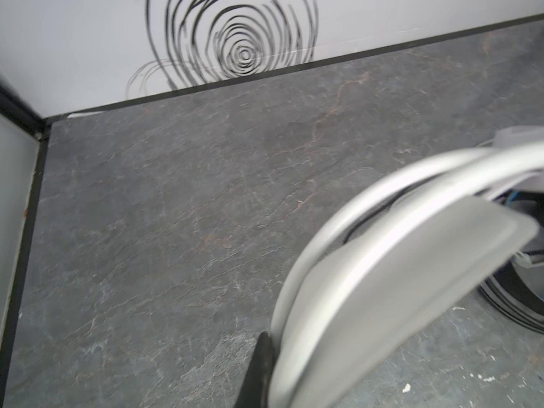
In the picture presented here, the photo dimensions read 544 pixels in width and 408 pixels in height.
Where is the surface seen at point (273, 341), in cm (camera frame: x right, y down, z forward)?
(0.1, 4.6, 8.5)

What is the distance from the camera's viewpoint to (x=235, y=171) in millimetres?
403

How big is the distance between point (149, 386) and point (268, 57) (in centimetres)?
55.2

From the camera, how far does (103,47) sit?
0.430m

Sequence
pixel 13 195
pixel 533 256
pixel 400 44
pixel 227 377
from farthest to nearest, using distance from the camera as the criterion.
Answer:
pixel 400 44 → pixel 13 195 → pixel 533 256 → pixel 227 377

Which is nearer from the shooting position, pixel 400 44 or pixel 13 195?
pixel 13 195

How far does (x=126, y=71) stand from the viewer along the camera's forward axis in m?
0.469

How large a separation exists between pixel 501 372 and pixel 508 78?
19.21 inches

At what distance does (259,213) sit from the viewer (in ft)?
1.218

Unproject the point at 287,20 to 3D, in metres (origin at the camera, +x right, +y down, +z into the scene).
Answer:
(0.030, -0.324, 0.454)

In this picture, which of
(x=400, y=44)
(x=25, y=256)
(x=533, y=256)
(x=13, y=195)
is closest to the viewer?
(x=533, y=256)

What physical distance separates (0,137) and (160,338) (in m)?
0.444

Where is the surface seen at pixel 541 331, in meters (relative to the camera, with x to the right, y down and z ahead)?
(0.332, 0.146, 0.283)

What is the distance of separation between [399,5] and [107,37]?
21.39 inches

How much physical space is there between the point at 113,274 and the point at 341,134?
41.2 cm

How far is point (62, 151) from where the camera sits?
43.9cm

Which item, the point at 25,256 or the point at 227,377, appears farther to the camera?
the point at 25,256

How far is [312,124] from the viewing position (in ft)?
1.419

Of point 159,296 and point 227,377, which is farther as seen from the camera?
point 159,296

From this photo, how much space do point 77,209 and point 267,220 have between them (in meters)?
0.304

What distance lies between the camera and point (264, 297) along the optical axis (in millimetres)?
323

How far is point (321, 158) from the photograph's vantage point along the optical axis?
1.323ft

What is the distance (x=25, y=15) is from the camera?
37.6cm
